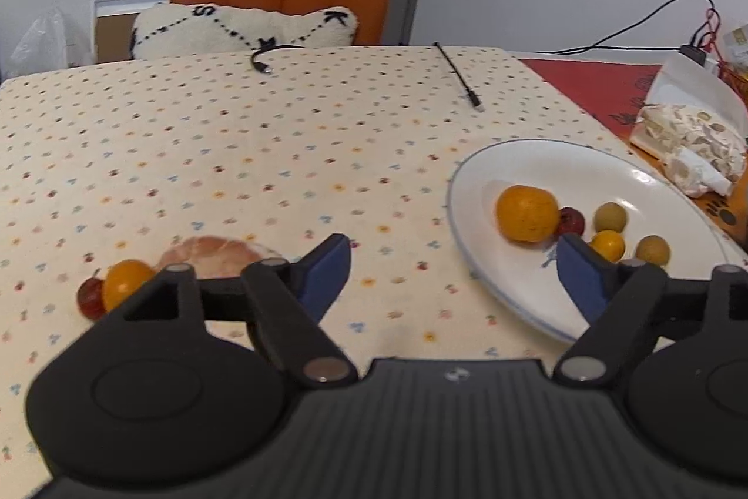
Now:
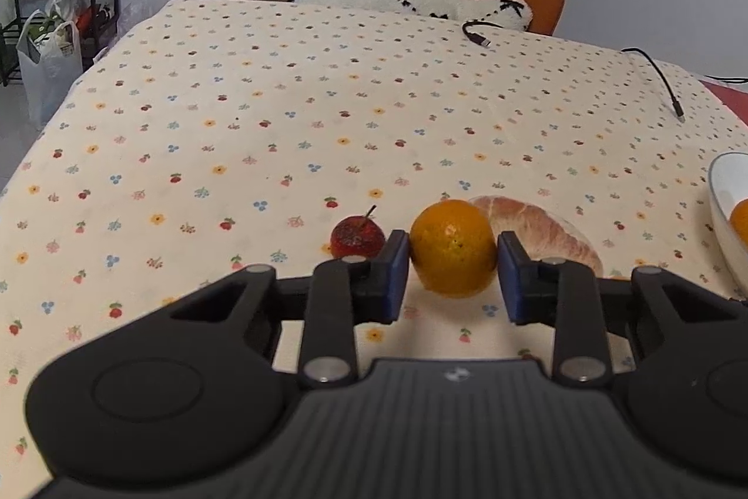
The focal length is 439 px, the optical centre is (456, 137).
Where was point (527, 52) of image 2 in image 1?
[313, 70]
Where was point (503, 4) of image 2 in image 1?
[327, 16]
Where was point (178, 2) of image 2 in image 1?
[9, 83]
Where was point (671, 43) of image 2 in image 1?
[525, 21]
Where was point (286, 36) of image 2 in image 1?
[86, 102]
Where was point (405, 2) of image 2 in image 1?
[233, 33]
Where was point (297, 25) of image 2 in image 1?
[98, 88]
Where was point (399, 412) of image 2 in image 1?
on the gripper
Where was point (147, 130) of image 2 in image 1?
out of view
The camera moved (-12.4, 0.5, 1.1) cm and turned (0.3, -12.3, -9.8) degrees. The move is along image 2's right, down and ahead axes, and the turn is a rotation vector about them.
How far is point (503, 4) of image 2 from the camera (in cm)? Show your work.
Same point in image 1: (327, 16)
Lens distortion: too large to triangulate
Estimated depth ≈ 82.3 cm
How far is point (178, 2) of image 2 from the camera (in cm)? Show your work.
Same point in image 1: (9, 83)
Lens distortion: too large to triangulate
Estimated depth ≈ 38.7 cm
